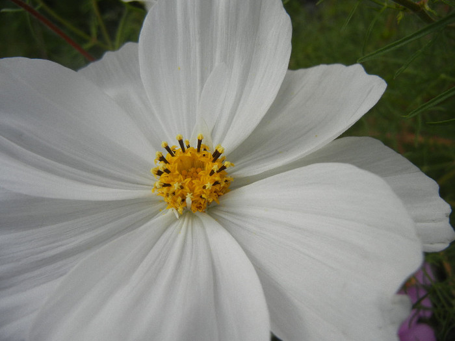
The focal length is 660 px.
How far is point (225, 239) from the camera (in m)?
0.106
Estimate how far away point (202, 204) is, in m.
0.113
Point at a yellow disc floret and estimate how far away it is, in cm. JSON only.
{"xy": [190, 175], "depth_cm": 11.6}
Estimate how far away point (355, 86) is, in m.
0.110
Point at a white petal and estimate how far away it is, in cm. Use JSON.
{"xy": [159, 289], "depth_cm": 10.2}
